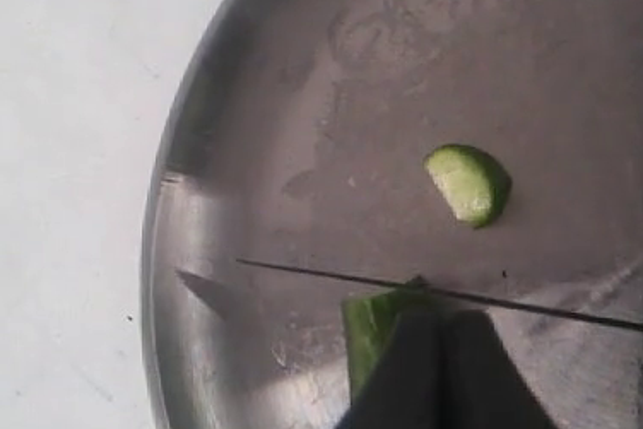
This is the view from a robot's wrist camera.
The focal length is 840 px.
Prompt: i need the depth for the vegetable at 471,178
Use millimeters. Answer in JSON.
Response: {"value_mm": 218}

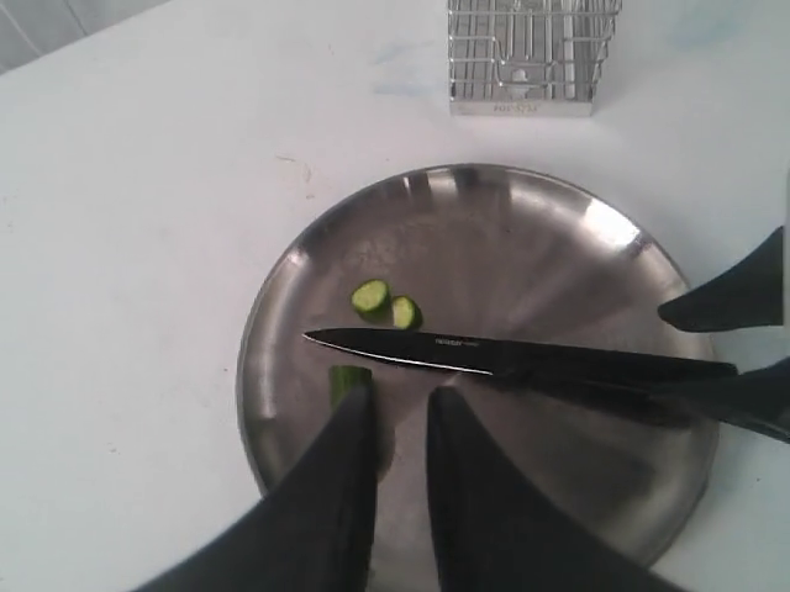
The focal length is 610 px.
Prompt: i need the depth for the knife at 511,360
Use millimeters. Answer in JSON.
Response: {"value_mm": 326}

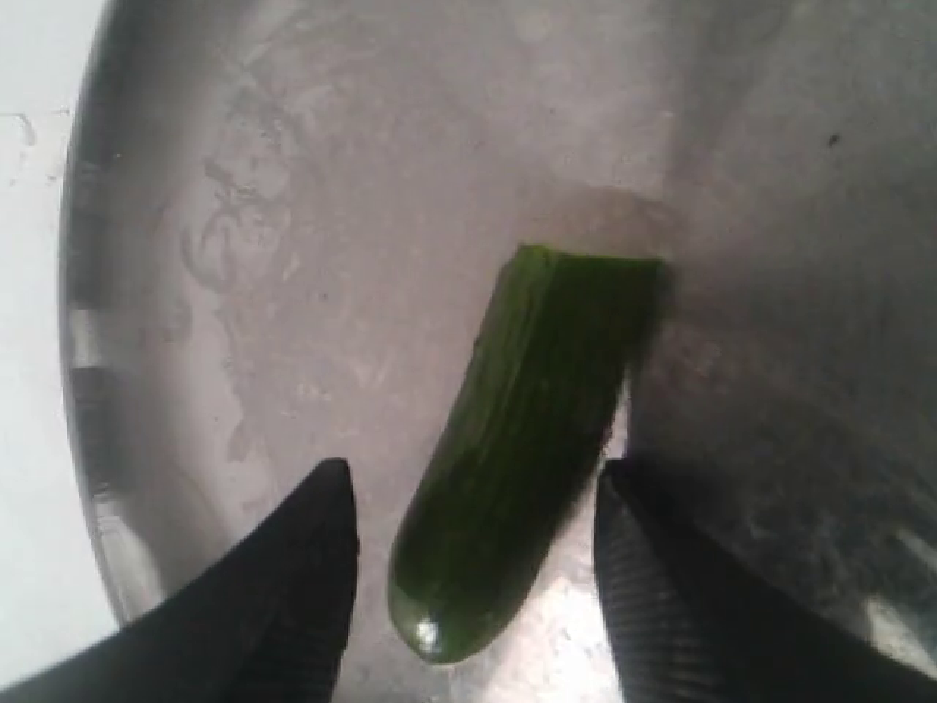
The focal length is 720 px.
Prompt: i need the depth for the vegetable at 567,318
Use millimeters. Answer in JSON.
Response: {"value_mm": 110}

